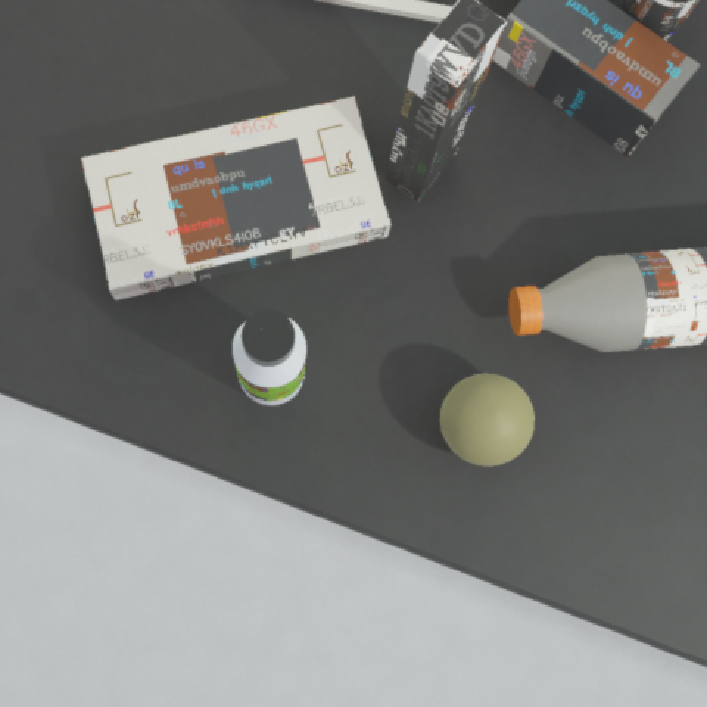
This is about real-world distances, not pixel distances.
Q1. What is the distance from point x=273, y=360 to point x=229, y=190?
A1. 6.0 in

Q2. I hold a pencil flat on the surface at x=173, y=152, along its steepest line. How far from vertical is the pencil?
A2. 90°

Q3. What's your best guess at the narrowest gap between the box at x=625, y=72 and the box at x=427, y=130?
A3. 2.9 in

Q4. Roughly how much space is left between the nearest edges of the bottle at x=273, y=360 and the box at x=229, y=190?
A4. 2.0 in

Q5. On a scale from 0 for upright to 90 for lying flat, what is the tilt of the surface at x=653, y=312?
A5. 61°

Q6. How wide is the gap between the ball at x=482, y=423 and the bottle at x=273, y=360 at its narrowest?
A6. 3.5 in

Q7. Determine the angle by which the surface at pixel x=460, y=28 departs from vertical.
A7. 90°

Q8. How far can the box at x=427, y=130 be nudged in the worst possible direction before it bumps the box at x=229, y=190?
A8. 0.4 in

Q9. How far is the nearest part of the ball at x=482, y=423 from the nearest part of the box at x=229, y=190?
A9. 4.4 in

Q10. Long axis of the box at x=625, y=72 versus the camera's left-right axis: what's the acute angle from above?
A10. 38°

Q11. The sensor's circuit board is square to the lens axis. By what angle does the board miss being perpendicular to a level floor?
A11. 76°

